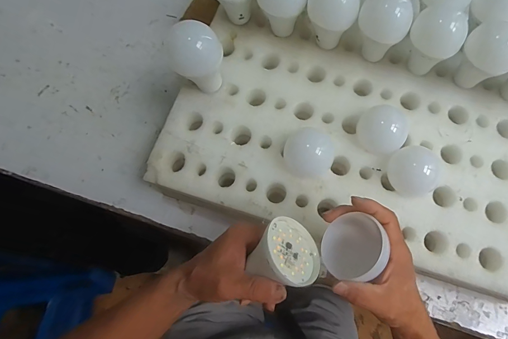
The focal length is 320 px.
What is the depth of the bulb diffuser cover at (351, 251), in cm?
31.8
